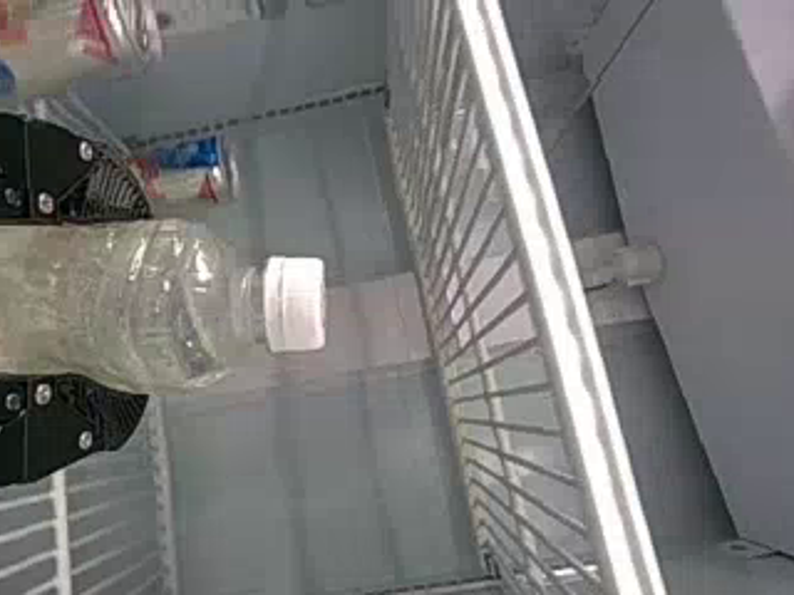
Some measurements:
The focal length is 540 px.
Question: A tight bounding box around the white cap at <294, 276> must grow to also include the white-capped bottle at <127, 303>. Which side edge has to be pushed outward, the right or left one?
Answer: left

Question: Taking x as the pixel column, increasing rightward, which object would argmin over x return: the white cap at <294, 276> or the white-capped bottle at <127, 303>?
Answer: the white-capped bottle

